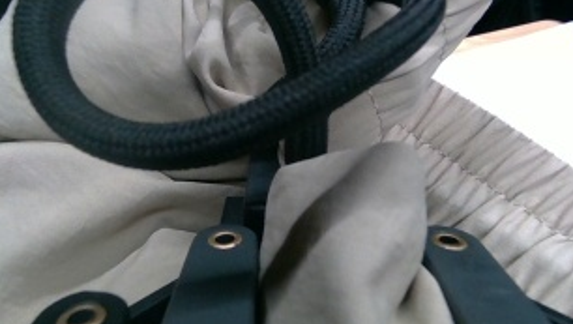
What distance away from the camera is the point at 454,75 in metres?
0.451

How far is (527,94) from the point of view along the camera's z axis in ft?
1.445

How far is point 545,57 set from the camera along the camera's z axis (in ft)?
1.583

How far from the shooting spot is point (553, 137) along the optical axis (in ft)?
1.322

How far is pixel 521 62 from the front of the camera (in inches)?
18.63

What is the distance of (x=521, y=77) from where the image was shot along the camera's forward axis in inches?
17.95

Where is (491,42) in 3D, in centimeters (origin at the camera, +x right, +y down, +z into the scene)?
(24.8, -14.6, 49.6)

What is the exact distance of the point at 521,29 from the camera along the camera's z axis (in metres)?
0.517

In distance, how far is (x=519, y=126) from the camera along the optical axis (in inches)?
16.13

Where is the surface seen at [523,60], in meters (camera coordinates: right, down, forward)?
(0.274, -0.117, 0.475)

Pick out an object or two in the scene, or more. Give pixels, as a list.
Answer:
- beige garment (62, 210)
